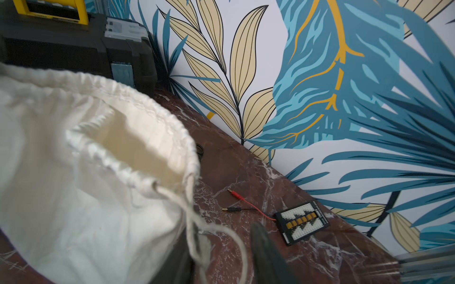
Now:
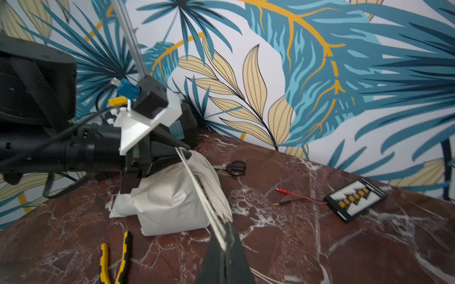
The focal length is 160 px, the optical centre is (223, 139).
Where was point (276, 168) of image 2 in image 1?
[235, 165]
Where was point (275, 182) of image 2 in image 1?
[229, 182]
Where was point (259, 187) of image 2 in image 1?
[211, 183]
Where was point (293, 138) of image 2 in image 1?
[263, 137]
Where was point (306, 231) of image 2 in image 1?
[247, 248]
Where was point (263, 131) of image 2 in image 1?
[234, 118]
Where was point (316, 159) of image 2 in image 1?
[278, 167]
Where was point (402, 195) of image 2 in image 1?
[339, 225]
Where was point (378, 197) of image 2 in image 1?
[322, 225]
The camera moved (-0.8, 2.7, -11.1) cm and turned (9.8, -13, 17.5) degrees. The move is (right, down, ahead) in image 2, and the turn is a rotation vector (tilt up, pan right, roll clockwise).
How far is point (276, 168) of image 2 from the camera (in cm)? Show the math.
In image 1: (235, 165)
Lens distortion: small
Without the rotation = (235, 165) rotated by (-9.8, 13, -17.5) degrees = (286, 185)
Disparity in y = 185 - 168 = 17 px
Pixels from centre = 185 - 139 = 46 px
Depth = (focal length * move down - pixels from centre * move ahead) / disparity = (160 * 2.7 - 46 * (-11.1)) / 17 = (432 - (-510.6)) / 17 = 942.6 / 17 = 55.4 cm
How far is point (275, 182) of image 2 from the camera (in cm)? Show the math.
In image 1: (229, 182)
Lens distortion: small
Without the rotation = (229, 182) rotated by (-9.8, 13, -17.5) degrees = (286, 205)
Disparity in y = 205 - 182 = 23 px
Pixels from centre = 205 - 139 = 66 px
Depth = (focal length * move down - pixels from centre * move ahead) / disparity = (160 * 2.7 - 66 * (-11.1)) / 23 = (432 - (-732.6)) / 23 = 1164.6 / 23 = 50.6 cm
